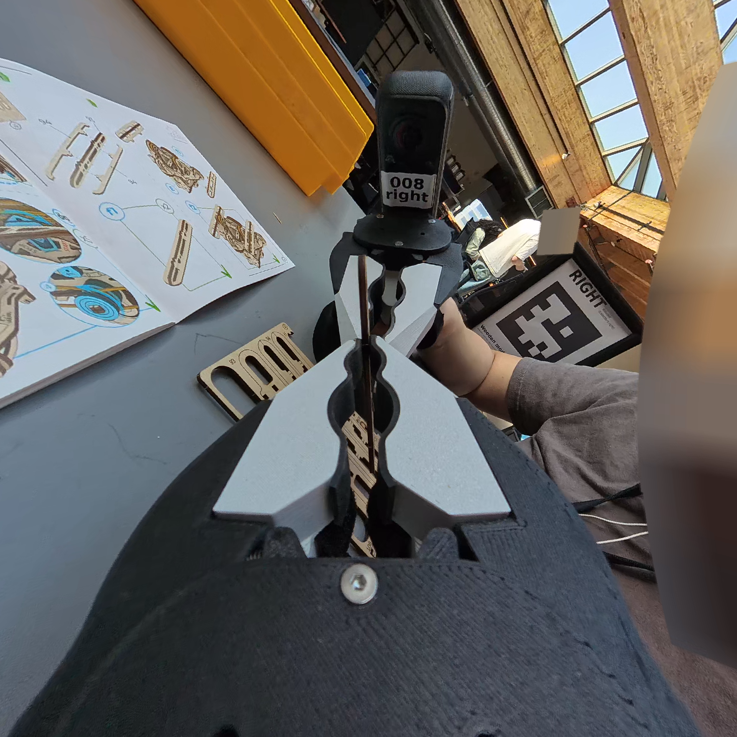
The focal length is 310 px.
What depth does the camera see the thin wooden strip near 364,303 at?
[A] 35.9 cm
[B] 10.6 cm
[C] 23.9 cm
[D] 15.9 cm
[D]

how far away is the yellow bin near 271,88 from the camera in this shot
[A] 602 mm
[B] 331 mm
[B]

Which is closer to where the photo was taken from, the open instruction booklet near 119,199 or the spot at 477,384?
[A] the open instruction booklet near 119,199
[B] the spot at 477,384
[A]

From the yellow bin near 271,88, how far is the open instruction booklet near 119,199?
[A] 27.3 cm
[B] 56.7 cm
[A]

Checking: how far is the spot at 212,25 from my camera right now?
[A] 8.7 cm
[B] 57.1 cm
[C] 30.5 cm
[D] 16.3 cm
[C]

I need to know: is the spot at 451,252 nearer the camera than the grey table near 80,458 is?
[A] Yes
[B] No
[B]

